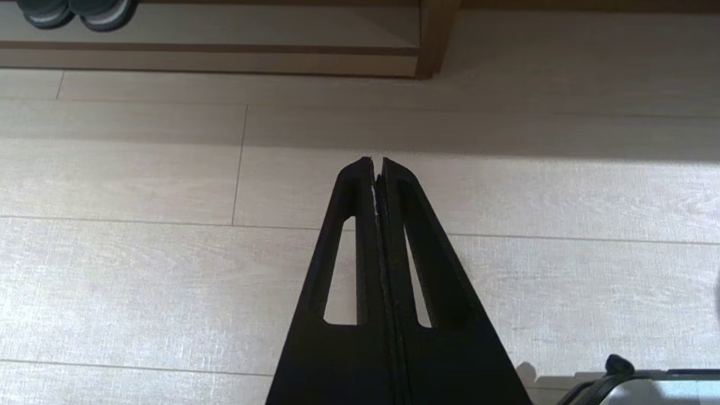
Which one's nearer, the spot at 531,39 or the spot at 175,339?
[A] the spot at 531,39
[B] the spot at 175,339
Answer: [B]
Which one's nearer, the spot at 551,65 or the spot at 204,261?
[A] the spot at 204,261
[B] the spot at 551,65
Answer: [A]
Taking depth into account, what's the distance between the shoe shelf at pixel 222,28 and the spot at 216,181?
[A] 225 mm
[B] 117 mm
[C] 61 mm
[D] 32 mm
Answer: [A]
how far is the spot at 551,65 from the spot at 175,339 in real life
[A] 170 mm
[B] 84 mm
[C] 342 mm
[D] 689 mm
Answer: [D]
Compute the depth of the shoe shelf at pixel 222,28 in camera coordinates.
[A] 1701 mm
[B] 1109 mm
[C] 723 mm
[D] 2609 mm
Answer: [C]
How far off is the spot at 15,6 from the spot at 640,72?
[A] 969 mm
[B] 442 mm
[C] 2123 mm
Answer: [A]
